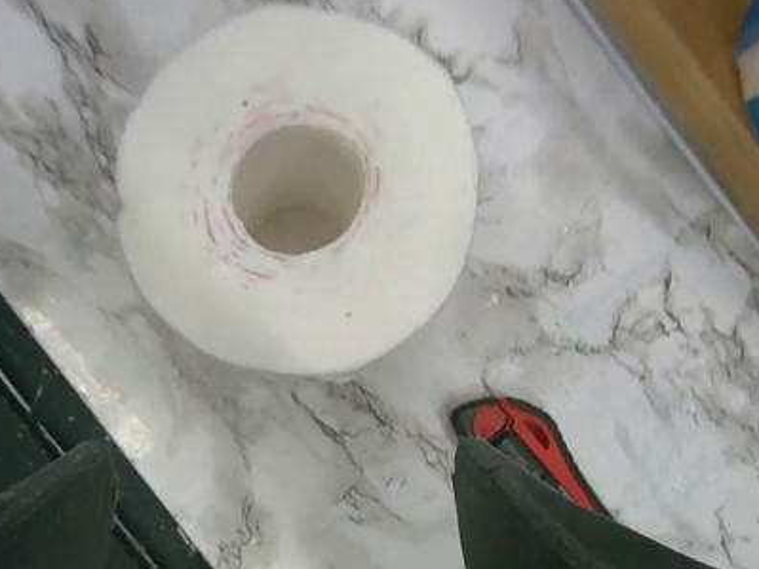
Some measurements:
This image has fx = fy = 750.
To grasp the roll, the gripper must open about 4.1 inches.
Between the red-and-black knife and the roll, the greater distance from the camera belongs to the red-and-black knife.
